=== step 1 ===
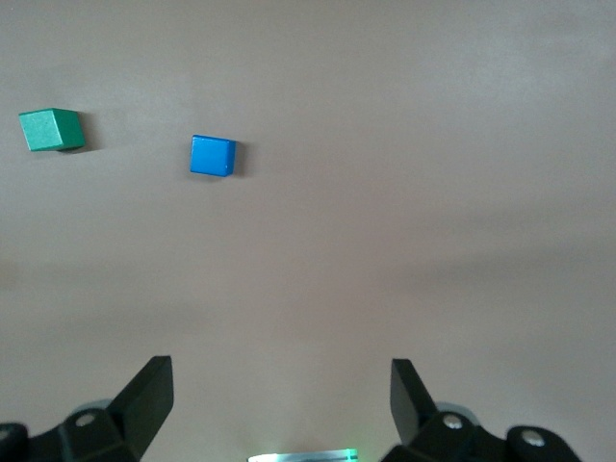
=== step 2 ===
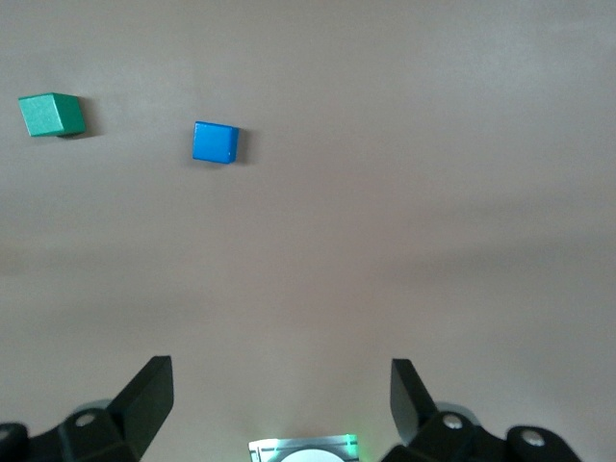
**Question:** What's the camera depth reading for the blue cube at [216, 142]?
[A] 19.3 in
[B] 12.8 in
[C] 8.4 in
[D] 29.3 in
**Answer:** A

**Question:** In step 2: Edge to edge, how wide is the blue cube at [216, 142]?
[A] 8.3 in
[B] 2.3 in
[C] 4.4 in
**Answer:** B

